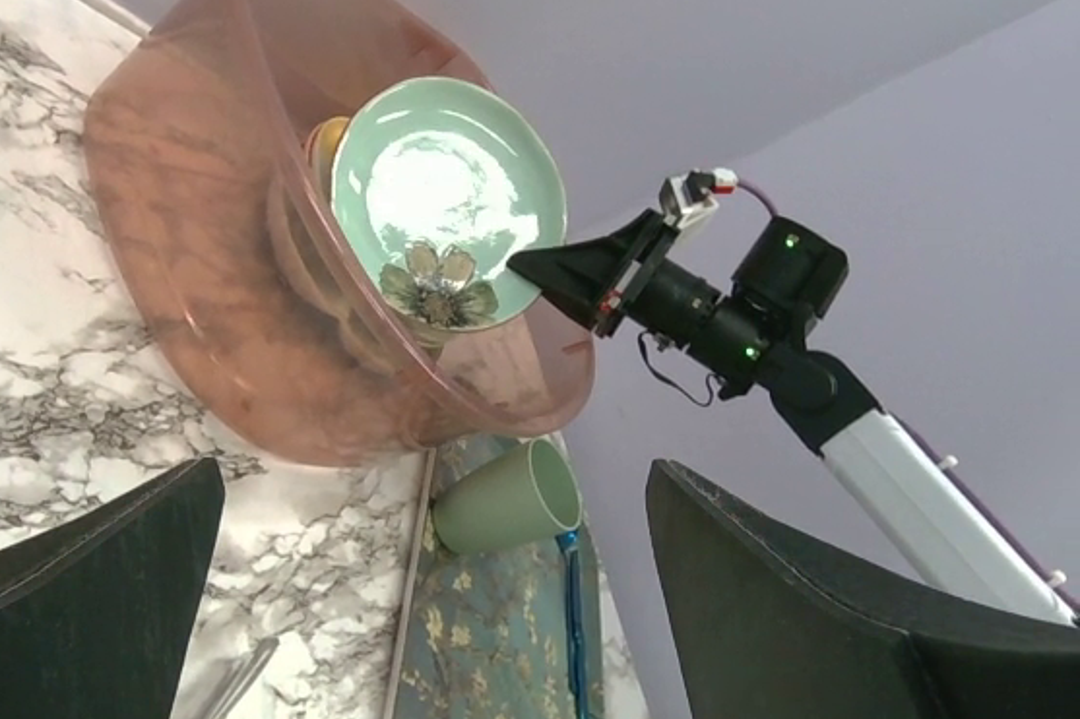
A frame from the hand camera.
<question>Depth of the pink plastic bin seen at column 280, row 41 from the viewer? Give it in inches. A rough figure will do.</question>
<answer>21in.</answer>
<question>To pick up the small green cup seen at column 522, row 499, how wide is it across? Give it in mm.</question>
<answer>roughly 67mm</answer>
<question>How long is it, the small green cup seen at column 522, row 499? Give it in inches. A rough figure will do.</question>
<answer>Probably 5in.</answer>
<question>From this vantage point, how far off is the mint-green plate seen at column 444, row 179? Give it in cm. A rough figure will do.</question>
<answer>Its depth is about 60cm.</answer>
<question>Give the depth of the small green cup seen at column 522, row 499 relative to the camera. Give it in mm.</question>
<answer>About 574mm.</answer>
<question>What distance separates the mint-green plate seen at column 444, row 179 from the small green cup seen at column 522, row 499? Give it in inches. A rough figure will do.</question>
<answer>Somewhere around 10in.</answer>
